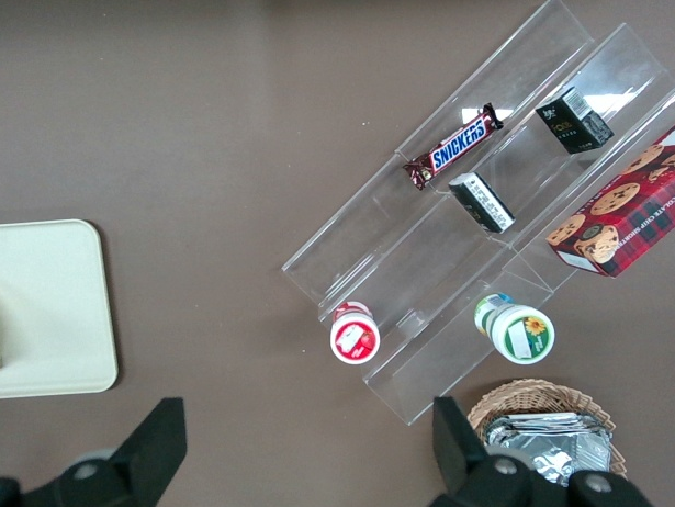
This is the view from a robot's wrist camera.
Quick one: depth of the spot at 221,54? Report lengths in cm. approximately 59.8 centimeters
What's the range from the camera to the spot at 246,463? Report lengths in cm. approximately 65.9 centimeters
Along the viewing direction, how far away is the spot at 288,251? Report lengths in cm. approximately 62.6 centimeters
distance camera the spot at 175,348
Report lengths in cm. approximately 64.5 centimeters
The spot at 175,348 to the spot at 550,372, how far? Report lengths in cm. approximately 55.0 centimeters
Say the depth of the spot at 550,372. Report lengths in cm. approximately 63.7 centimeters
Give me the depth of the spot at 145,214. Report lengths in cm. approximately 62.5 centimeters
